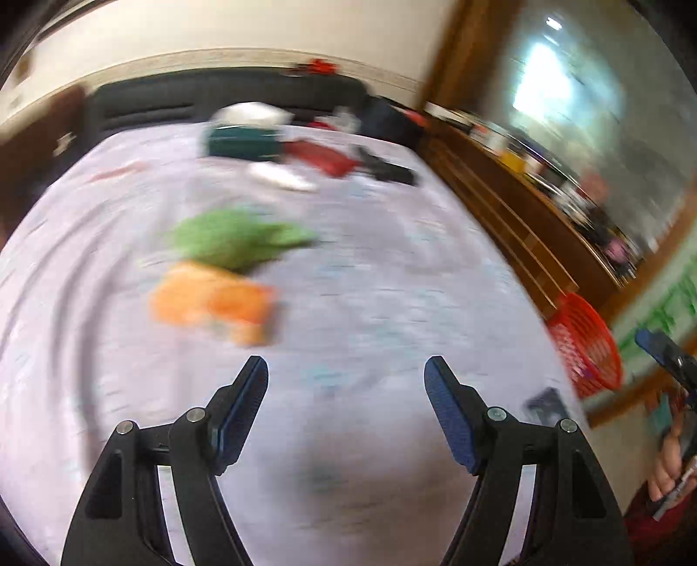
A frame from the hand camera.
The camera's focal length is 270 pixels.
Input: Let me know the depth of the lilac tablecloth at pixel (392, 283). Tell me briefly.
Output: It's roughly 30.6cm from the lens.
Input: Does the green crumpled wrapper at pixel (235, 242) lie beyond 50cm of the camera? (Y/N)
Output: N.
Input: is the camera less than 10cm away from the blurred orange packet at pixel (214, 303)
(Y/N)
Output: N.
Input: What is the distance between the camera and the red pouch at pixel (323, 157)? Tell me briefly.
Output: I'd say 46.7cm.
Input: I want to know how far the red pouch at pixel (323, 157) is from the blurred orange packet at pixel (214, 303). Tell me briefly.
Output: ~38.0cm
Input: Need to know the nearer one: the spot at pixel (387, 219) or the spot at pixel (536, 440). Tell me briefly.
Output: The spot at pixel (536, 440) is in front.
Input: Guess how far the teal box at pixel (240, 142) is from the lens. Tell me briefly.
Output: 38.3cm or so.
